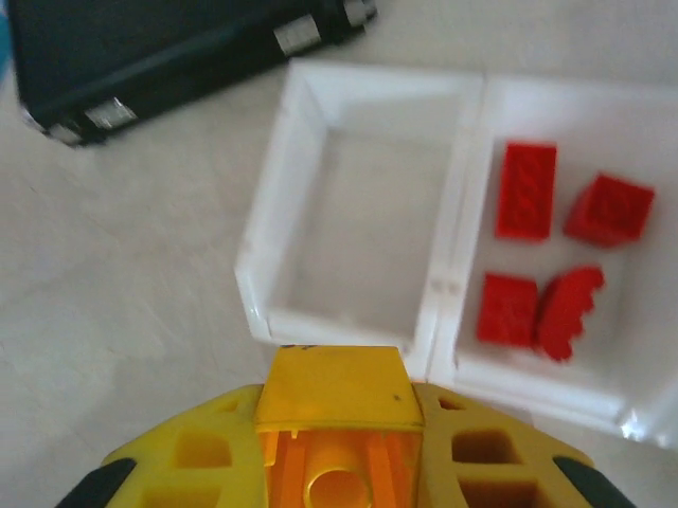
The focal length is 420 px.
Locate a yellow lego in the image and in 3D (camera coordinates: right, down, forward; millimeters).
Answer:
[334, 386], at (0, 24, 77)

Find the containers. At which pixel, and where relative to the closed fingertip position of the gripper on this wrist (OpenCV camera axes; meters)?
(260, 302), offset (-0.049, -0.005, 0.177)

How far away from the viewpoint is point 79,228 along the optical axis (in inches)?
14.77

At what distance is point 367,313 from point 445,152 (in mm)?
134

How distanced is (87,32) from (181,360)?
270 millimetres

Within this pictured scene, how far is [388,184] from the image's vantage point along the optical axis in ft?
1.044

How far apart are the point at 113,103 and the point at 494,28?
0.309 metres

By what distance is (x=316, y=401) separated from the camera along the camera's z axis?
0.073 metres

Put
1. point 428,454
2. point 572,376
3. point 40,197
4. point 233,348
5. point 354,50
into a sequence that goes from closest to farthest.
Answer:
1. point 428,454
2. point 572,376
3. point 233,348
4. point 354,50
5. point 40,197

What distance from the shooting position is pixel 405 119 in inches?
11.22

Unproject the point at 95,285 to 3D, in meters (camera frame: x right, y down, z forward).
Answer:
(-0.208, 0.026, 0.360)

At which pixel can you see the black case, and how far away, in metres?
(159, 53), 0.309 metres

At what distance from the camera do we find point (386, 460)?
0.221 ft

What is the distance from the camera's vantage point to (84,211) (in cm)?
37.8

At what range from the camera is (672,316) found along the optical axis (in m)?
0.204

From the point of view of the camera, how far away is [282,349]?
89 millimetres

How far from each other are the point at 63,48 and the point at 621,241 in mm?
424

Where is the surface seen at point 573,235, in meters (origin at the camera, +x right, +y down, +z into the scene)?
(0.156, -0.013, 0.268)

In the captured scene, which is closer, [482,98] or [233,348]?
[482,98]
